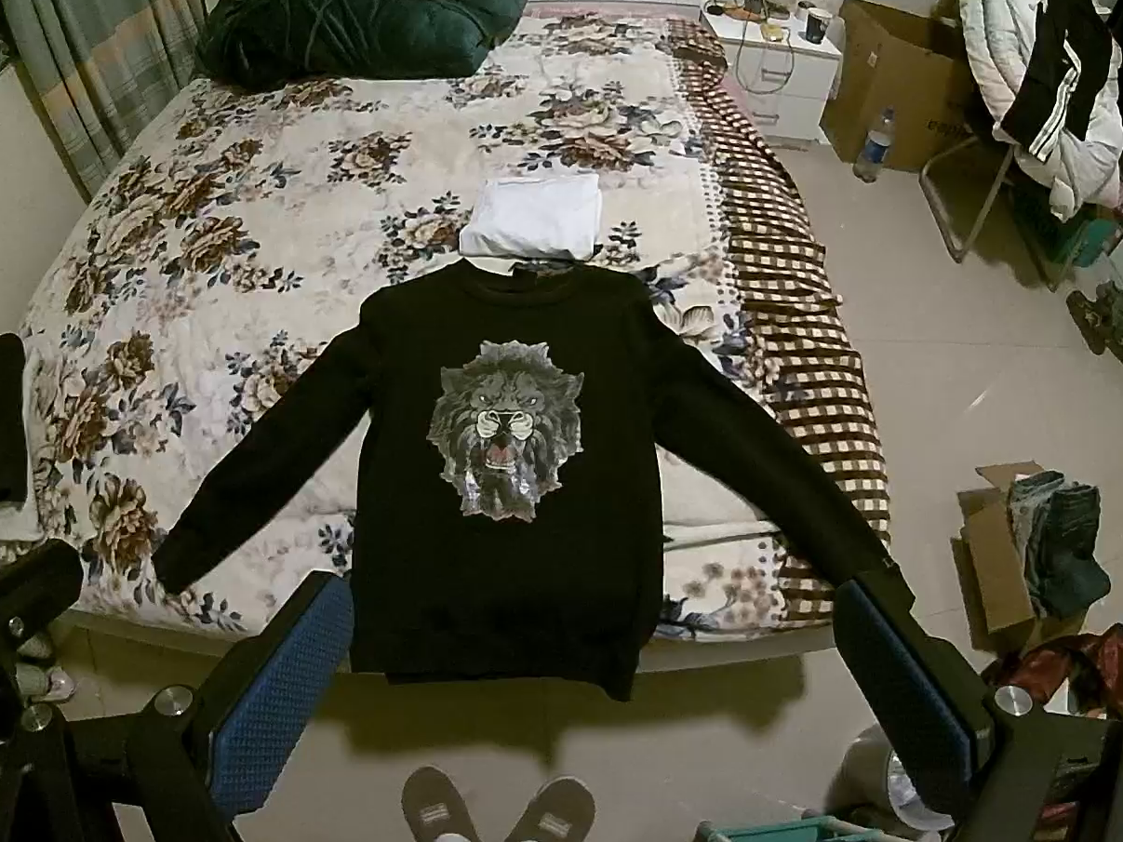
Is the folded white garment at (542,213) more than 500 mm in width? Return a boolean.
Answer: false
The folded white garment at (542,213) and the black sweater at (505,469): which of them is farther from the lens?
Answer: The folded white garment is deeper.
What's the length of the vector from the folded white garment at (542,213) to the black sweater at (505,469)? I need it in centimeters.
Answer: Estimated: 45.3 cm.
